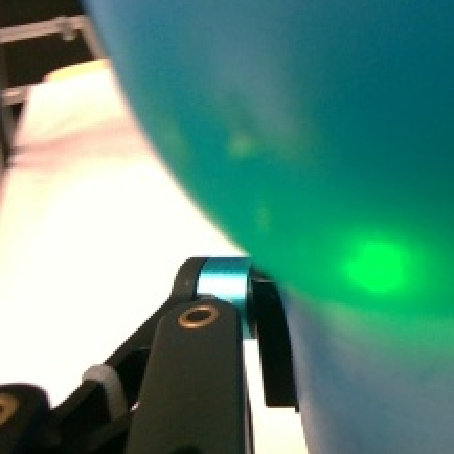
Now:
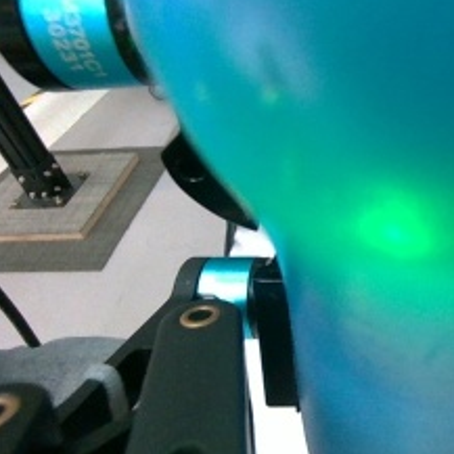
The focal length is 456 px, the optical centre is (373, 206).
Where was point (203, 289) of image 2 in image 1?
on the gripper
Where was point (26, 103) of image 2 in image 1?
out of view
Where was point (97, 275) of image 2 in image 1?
out of view
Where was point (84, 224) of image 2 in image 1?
out of view
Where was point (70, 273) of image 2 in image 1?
out of view
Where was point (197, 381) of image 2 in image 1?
on the gripper
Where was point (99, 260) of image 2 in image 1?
out of view
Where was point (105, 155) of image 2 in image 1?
out of view
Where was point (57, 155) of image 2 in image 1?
out of view
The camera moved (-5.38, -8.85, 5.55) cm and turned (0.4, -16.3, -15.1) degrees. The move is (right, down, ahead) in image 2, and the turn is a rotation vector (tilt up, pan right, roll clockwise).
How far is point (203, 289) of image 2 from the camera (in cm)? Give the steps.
Match in image 1: it moves with the camera, so can't triangulate
Depth by eye ≈ 8.7 cm
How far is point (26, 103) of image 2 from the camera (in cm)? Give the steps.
Match in image 1: out of view, so can't triangulate
Depth by eye ≈ 198.9 cm
